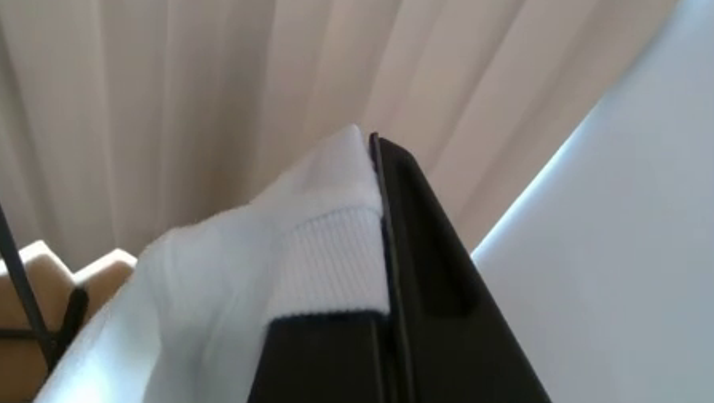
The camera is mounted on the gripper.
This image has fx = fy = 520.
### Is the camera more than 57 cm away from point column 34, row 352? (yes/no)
yes

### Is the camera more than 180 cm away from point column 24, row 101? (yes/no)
no

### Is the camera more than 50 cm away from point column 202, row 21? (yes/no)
yes

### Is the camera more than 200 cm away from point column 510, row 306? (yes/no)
no

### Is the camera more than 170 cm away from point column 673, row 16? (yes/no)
no

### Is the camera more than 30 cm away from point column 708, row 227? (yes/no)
yes

